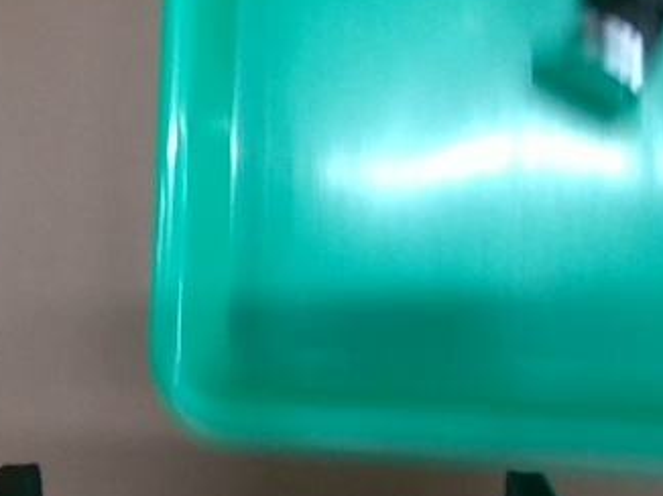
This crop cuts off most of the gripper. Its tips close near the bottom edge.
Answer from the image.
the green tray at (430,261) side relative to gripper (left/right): right
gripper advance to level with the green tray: 11.5 cm
